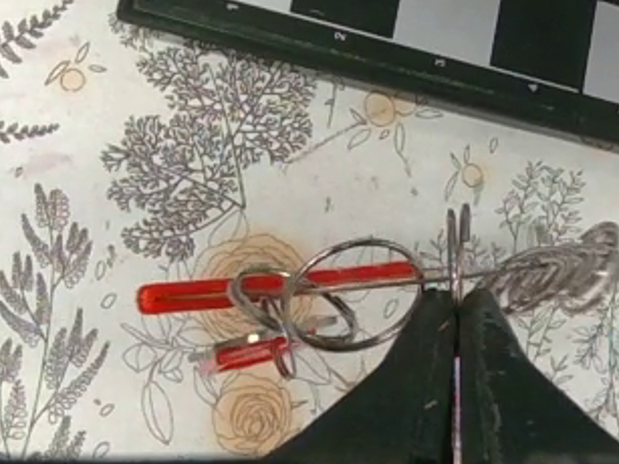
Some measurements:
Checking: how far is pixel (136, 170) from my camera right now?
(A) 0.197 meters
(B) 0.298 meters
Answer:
B
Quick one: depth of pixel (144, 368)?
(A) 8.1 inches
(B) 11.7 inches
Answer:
B
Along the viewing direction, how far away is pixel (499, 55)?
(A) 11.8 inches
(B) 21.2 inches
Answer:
A
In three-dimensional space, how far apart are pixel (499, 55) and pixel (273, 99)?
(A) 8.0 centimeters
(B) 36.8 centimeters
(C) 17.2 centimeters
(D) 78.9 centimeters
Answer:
A
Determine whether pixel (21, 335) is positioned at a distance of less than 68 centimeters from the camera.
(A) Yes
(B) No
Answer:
A
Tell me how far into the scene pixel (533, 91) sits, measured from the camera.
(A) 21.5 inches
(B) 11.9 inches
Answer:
B
